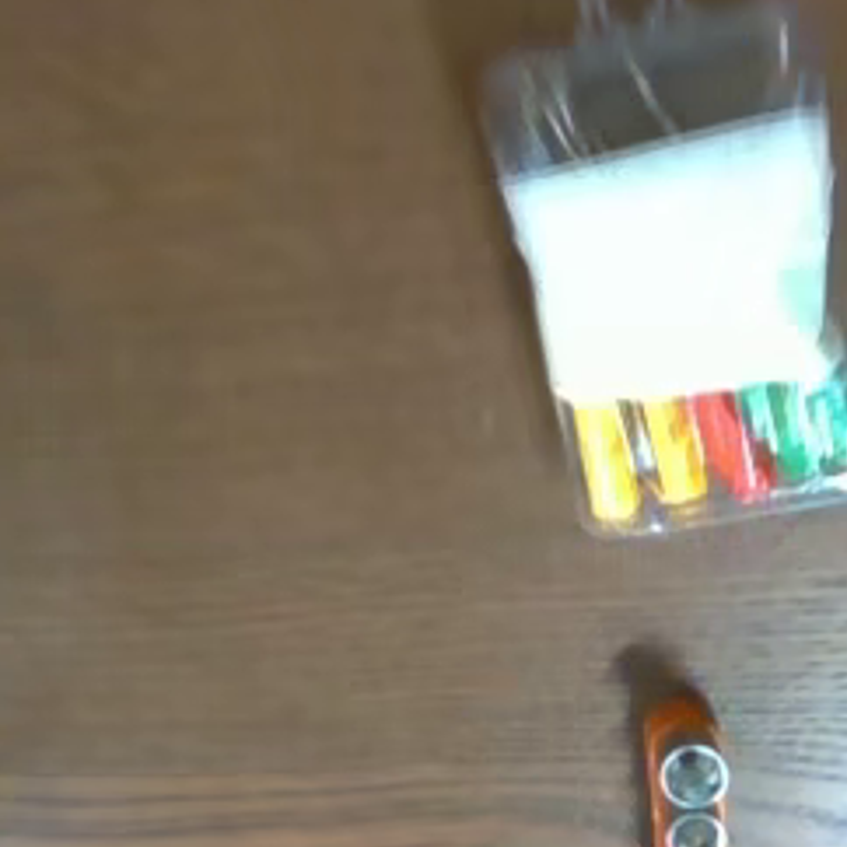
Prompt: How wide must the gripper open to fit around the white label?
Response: 6.0 cm

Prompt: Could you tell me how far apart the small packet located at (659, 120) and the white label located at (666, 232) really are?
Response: 2.3 cm

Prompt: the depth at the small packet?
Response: 23.3 cm

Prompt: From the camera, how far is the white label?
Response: 23.1 cm

